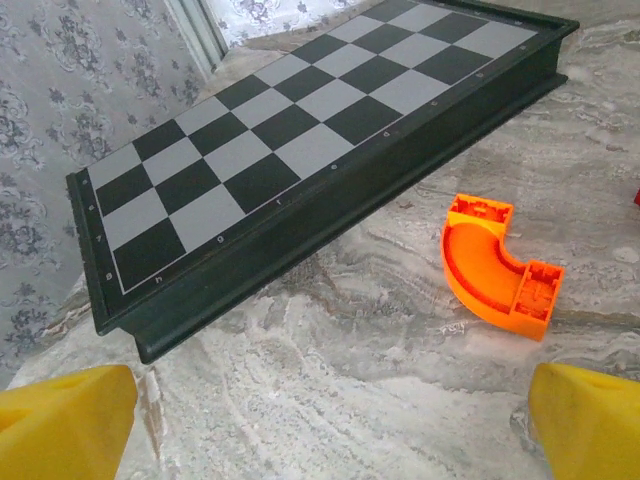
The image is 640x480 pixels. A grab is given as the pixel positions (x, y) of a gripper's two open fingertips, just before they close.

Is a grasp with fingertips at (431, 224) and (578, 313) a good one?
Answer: Yes

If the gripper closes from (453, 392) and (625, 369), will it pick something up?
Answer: No

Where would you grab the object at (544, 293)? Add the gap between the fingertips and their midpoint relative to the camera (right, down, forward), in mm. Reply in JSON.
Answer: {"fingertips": [[427, 288], [531, 253]], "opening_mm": 58, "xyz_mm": [82, 16, 208]}

